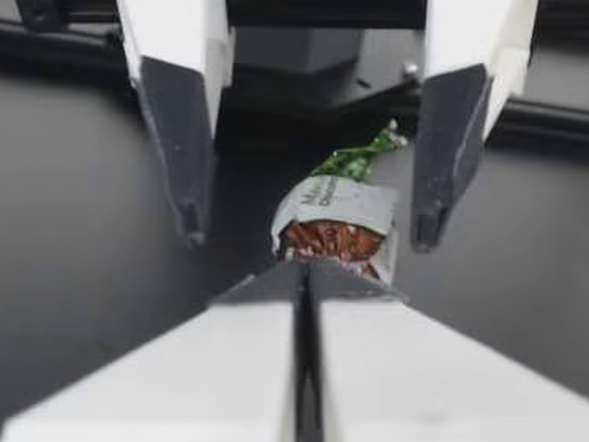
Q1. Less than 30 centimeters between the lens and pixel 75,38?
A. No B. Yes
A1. A. No

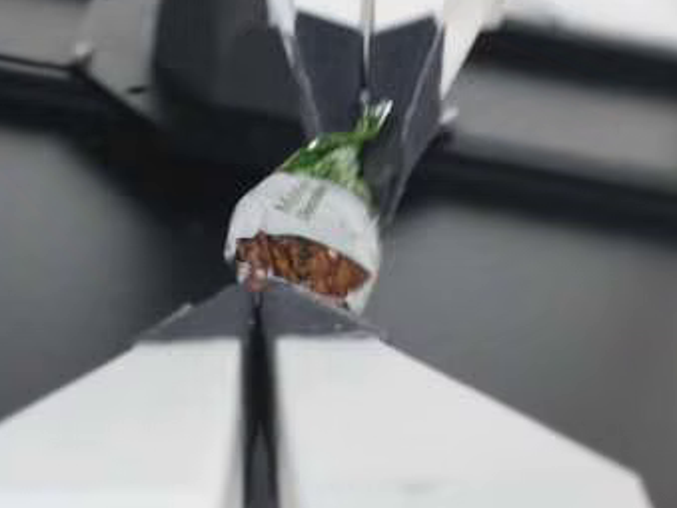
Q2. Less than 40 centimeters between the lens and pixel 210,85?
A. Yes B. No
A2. B. No

